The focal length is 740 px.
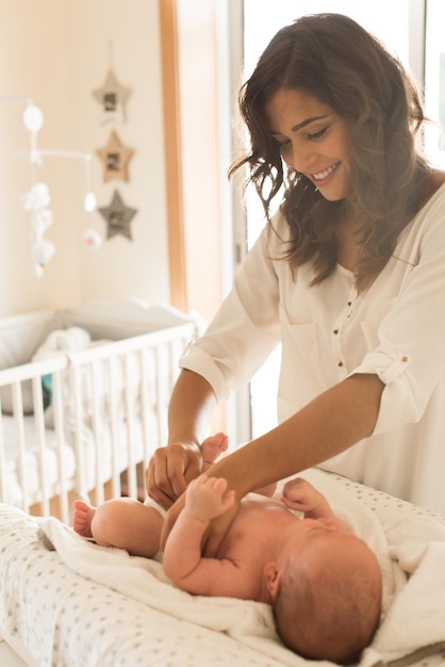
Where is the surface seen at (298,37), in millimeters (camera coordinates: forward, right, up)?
(1194, 123, 477)

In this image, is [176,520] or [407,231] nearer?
[176,520]

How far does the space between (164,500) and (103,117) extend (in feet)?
7.93

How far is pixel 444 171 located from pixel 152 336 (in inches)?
63.1

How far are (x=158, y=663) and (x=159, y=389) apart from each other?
6.70 feet

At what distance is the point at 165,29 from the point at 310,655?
2.60 meters

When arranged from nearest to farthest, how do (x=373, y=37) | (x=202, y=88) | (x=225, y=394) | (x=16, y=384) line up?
(x=373, y=37)
(x=225, y=394)
(x=16, y=384)
(x=202, y=88)

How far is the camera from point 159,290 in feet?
10.5

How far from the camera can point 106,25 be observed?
3.13 metres

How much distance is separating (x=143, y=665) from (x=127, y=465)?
203cm

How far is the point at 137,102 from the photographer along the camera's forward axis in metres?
3.09

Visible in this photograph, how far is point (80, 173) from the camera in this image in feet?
11.2

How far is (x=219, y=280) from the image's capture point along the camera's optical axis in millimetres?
3205

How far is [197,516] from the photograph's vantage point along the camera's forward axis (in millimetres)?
949

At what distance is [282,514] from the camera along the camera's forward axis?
1088mm

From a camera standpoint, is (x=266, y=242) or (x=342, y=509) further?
(x=266, y=242)

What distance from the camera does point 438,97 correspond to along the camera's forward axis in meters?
2.49

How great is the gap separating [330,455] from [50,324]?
2442 mm

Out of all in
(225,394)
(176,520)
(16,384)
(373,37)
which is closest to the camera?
(176,520)

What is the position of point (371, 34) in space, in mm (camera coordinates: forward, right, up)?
(1201, 241, 485)

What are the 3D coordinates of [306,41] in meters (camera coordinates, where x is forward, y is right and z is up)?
(1.18, 0.13, 0.47)

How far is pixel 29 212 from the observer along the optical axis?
3.25m

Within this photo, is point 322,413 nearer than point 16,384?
Yes
